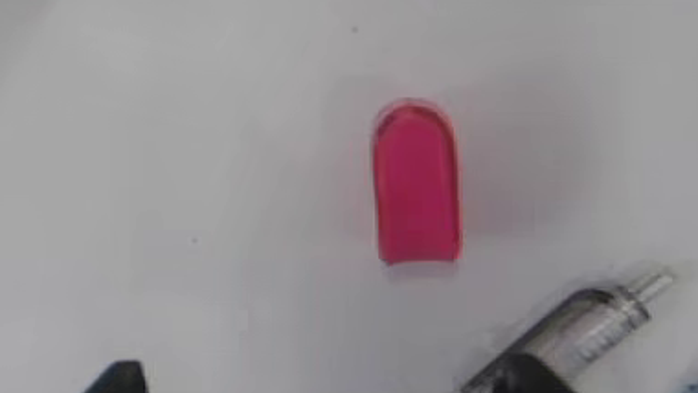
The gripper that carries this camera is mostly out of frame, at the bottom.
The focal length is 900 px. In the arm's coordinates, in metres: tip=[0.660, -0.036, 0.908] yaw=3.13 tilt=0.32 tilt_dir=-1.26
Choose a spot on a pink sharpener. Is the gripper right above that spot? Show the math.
Pink sharpener: pixel (416, 157)
Where the gripper would land: (352, 237)
Error right in the picture: about 0.015 m
Error up in the picture: about 0.024 m
Picture right, in the arm's axes = (cos(yaw), sin(yaw)) = (cos(3.13), sin(3.13)) = (-1.000, 0.012)
Picture up, in the arm's axes = (-sin(yaw), cos(yaw)) = (-0.012, -1.000)
Move = error right * picture right + error up * picture up = 0.015 * (-1.000, 0.012) + 0.024 * (-0.012, -1.000) = (-0.015, -0.024) m
Target = tip + move = (0.660, -0.036) + (-0.015, -0.024) = (0.645, -0.060) m
Length of the move = sqrt((-0.015)^2 + (-0.024)^2) = 0.028 m
Lined up (within 0.02 m)? 0.028 >= 0.02, so no
